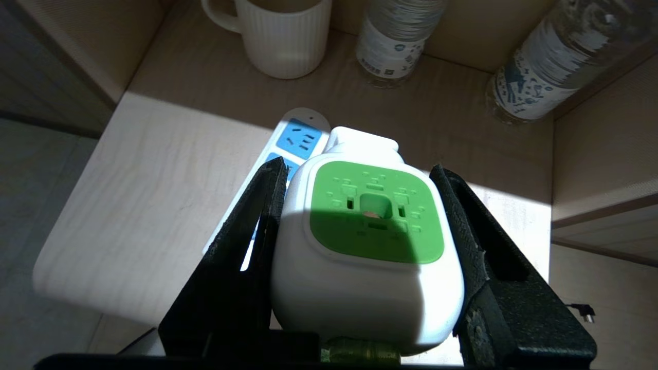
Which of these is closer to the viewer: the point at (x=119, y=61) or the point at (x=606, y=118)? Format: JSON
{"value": "point at (x=606, y=118)"}
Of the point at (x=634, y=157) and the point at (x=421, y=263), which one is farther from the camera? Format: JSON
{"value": "point at (x=634, y=157)"}
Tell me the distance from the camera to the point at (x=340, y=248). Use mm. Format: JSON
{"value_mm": 73}
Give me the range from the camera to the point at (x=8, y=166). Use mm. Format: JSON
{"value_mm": 946}
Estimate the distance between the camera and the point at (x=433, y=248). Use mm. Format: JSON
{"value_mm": 78}
